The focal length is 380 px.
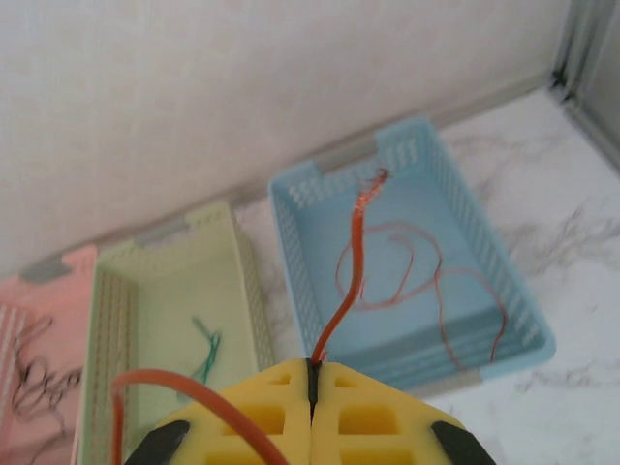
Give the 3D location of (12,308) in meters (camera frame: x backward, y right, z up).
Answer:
(-0.592, -0.465, -0.114)

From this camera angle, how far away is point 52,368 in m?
0.56

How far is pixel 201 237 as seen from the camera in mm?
534

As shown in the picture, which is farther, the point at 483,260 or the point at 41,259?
the point at 41,259

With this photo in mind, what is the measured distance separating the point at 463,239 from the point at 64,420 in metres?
0.57

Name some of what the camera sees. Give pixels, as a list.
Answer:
- red cable (340, 309)

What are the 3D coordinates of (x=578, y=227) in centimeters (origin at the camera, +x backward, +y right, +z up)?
(-41.5, 29.5, 0.9)

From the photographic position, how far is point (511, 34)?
479 mm

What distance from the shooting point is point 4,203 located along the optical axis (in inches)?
20.79

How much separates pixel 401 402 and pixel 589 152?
1.680ft

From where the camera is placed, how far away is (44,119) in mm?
434

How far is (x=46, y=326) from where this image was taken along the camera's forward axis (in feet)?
1.98

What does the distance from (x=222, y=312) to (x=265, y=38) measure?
0.34m

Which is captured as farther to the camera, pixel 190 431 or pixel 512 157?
pixel 512 157

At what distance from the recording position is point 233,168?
0.57 m

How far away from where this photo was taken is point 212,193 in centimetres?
60.6

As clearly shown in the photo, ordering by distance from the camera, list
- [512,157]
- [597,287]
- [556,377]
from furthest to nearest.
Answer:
[512,157] → [597,287] → [556,377]

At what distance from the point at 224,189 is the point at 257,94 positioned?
0.18 meters
